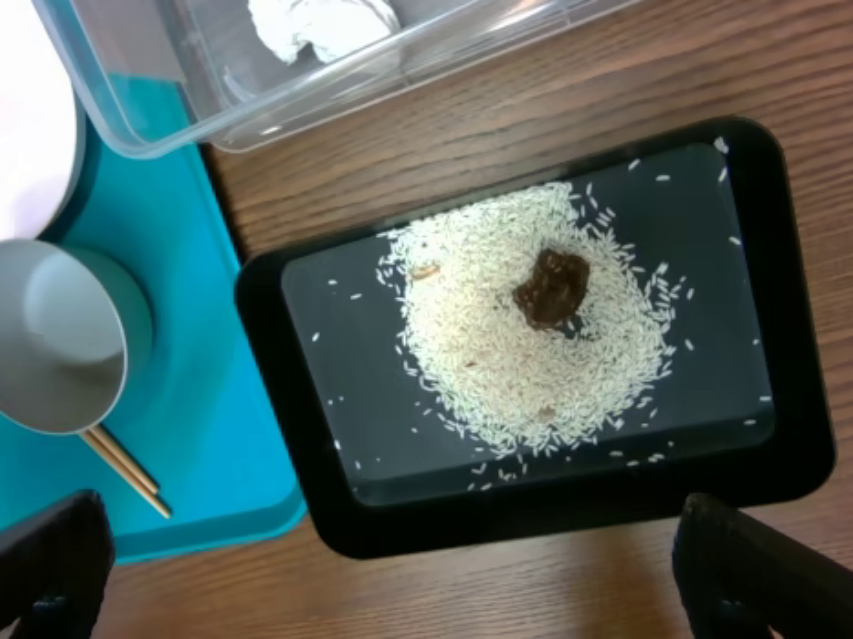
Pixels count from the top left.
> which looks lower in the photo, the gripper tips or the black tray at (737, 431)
The gripper tips are lower in the photo.
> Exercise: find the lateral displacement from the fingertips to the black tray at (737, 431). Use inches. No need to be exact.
7 inches right, roughly.
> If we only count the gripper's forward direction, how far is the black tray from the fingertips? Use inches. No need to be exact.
I'd say 8 inches.
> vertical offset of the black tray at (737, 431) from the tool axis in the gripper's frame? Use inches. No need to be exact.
Move the gripper 5 inches down.
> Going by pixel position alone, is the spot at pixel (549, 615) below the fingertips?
Yes.
